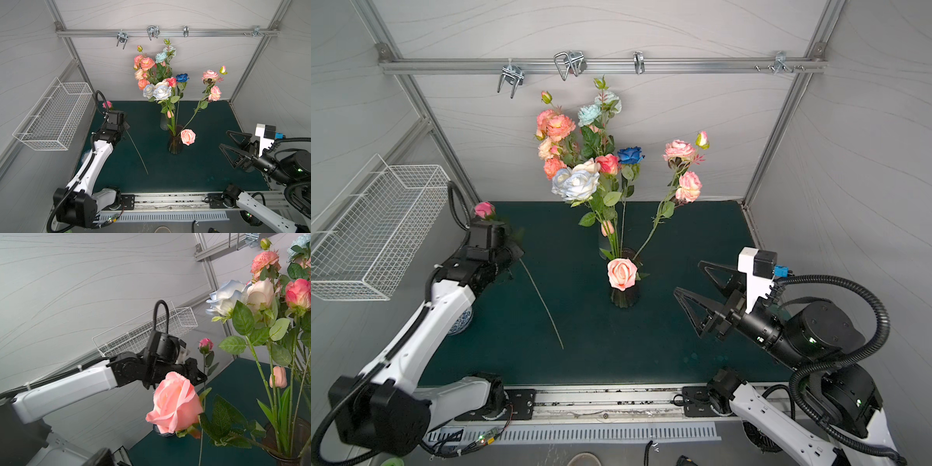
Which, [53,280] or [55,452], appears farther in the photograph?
[53,280]

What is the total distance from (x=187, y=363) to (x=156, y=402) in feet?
1.12

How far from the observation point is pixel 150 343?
1.671 ft

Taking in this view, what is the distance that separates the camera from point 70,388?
47.1cm

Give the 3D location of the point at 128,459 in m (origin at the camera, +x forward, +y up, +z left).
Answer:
(0.787, -0.391, 0.093)

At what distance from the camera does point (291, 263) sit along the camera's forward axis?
1.372 ft

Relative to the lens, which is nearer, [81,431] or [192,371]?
[192,371]

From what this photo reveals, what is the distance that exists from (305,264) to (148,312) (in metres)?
0.67

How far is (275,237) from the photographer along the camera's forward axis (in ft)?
2.01

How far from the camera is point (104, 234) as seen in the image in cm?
86.1

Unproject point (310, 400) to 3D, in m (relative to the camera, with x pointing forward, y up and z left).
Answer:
(0.429, -0.126, -0.405)

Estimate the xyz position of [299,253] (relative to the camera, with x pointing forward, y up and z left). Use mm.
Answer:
(402, 221, -347)

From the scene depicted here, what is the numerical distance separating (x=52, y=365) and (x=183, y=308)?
571mm

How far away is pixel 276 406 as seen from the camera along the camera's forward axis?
32.6 centimetres

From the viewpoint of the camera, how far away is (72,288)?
2.728 feet

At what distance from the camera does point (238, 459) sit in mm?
557

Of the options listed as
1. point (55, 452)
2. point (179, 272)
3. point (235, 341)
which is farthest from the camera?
point (179, 272)

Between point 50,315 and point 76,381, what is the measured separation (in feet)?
1.42

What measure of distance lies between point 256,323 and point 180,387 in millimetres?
233

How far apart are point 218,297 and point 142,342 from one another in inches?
24.63

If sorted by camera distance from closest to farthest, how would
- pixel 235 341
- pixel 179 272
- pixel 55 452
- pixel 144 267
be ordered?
pixel 235 341, pixel 55 452, pixel 144 267, pixel 179 272

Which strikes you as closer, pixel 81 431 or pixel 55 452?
pixel 55 452

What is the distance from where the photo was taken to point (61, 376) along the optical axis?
493mm
